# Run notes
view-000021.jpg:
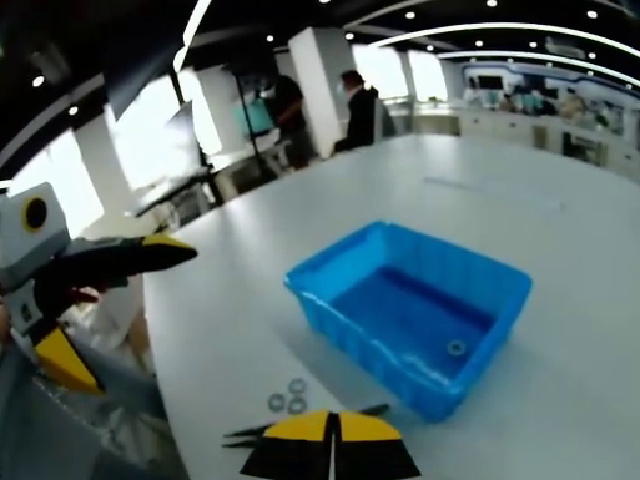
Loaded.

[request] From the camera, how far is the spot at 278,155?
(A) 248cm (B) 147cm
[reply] A
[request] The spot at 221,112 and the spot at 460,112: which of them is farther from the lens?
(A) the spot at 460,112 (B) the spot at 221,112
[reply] B
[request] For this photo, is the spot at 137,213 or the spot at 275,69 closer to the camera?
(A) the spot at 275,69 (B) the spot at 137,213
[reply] B
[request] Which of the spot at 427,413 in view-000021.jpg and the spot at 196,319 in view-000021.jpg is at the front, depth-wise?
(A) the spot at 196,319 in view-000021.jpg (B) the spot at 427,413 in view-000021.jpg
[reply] B
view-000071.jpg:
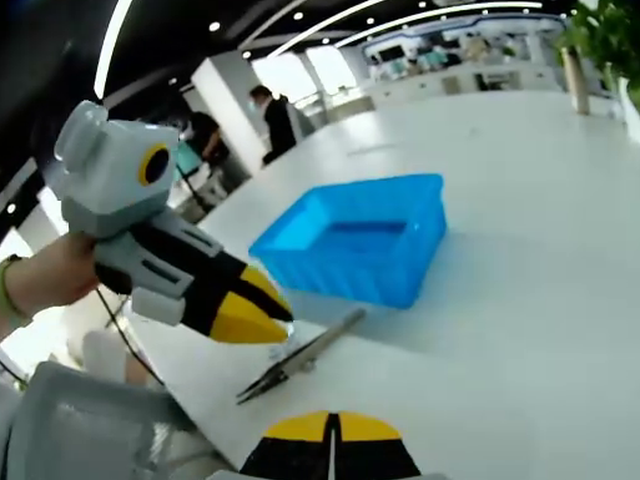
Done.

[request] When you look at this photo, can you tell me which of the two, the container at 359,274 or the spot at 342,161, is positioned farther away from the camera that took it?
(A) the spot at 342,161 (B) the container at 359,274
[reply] A
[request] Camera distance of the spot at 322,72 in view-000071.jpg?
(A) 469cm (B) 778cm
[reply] A
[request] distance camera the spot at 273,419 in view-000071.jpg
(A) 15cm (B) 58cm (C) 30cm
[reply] A
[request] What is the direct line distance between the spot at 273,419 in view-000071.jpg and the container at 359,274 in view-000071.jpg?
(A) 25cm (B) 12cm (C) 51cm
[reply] B
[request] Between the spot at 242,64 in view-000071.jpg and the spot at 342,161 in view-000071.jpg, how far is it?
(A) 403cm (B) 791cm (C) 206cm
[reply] A
